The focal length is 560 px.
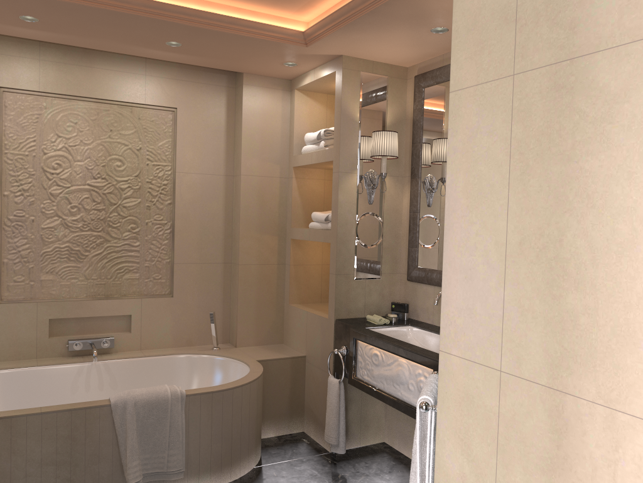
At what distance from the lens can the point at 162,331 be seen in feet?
12.8

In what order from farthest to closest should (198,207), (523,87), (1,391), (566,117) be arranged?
(198,207) > (1,391) > (523,87) > (566,117)

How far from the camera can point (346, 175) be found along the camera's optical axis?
11.5ft

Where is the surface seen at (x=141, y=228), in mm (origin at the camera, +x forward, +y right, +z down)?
(3835, -1239, -89)

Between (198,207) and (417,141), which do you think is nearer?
(417,141)

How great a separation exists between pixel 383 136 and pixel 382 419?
73.1 inches

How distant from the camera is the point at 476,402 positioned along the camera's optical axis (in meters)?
1.27

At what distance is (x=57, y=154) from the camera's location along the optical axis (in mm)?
3563

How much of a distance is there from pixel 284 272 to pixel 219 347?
72cm

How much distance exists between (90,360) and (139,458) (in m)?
1.05

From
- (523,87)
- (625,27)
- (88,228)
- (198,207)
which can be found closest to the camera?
(625,27)

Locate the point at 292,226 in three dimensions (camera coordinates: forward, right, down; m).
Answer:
(4.10, -0.21, -0.11)

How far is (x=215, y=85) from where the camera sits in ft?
13.1

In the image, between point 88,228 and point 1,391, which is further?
point 88,228

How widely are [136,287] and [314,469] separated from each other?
170 centimetres

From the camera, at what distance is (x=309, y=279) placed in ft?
13.7

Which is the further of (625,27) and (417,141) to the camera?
(417,141)

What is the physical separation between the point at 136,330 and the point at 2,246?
99 centimetres

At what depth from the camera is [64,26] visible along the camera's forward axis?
307 cm

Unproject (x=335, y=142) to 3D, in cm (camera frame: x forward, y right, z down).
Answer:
(351, 9, -62)

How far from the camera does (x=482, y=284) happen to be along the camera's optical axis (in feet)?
4.12

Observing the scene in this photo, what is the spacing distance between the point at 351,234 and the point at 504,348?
2.37 meters

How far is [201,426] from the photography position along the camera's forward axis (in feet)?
9.79
